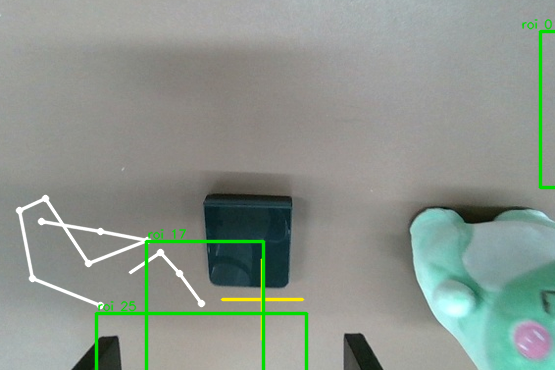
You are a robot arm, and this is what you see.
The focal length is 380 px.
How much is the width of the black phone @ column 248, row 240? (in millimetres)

About 71mm.

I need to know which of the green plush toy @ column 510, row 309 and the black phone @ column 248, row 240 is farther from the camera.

The black phone.

